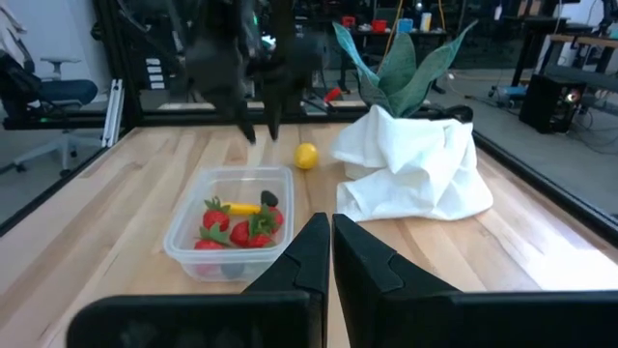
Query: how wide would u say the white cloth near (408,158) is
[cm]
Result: I'd estimate 12.6 cm.
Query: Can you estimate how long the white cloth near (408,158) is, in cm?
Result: around 18.0 cm
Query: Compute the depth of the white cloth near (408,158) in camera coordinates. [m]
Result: Around 0.407 m.
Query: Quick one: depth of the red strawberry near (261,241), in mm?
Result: Roughly 325 mm from the viewpoint.
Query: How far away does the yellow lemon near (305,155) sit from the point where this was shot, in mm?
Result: Roughly 508 mm.
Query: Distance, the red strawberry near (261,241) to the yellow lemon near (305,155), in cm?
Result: Around 21.3 cm.
